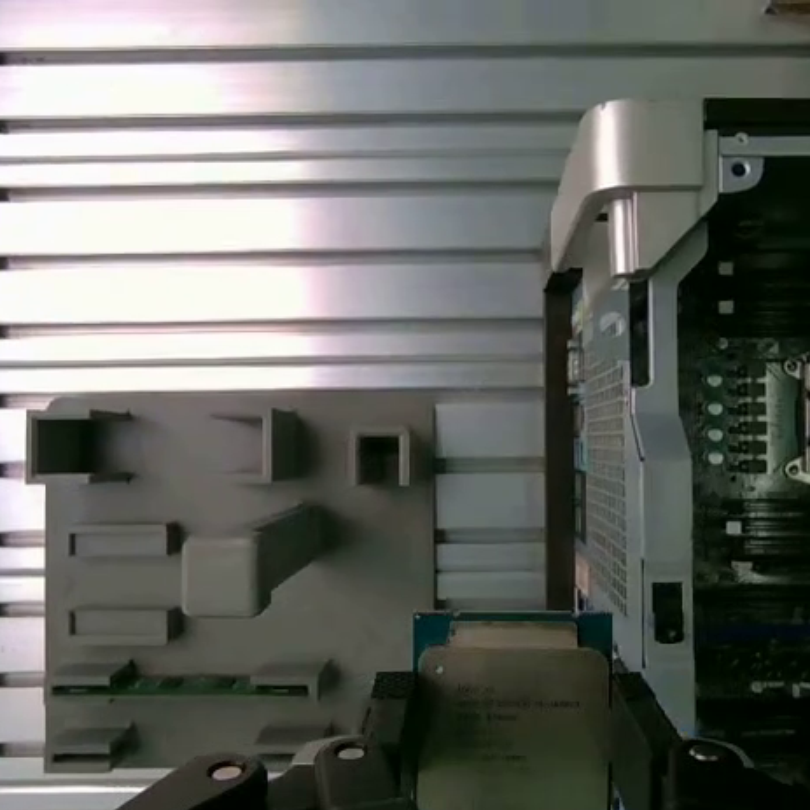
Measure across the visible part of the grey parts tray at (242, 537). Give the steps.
Real span ~ 21.6 cm
Edge pixels: (48, 584), (433, 577)
Apparent span = sqrt((433 - 48)**2 + (584 - 577)**2) = 385 px
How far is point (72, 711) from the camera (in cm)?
38.4
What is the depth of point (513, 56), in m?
0.400
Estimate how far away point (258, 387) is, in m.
0.396
